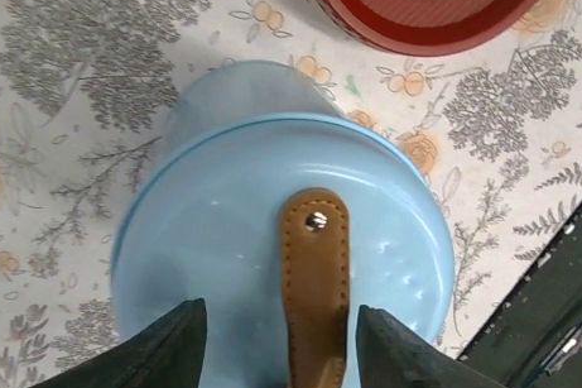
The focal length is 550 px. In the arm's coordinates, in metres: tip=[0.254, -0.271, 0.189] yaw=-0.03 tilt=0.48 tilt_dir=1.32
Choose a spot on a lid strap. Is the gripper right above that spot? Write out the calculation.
Lid strap: at (317, 306)
Spot straight below the gripper: (276, 317)
Offset right in the image: about 0.010 m
Offset up in the image: about 0.006 m
Image right, in the arm's axes = (cos(yaw), sin(yaw)) = (cos(-0.03), sin(-0.03)) = (1.000, -0.030)
Image up, in the arm's axes = (-sin(yaw), cos(yaw)) = (0.030, 1.000)
Move = offset right * image right + offset up * image up = 0.010 * (1.000, -0.030) + 0.006 * (0.030, 1.000) = (0.010, 0.006) m
Goal = tip + move = (0.254, -0.271) + (0.010, 0.006) = (0.264, -0.265) m
Length of the move = sqrt(0.010^2 + 0.006^2) = 0.012 m
Lined up (within 0.02 m)? 0.012 < 0.02, so yes
